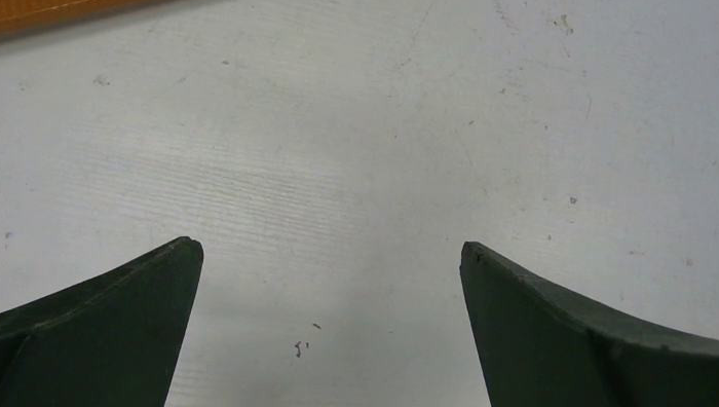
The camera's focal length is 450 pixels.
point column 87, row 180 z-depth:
24 cm.
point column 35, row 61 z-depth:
25 cm.
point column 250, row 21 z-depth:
27 cm.
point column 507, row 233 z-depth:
29 cm.
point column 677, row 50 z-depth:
34 cm.
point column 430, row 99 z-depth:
29 cm.
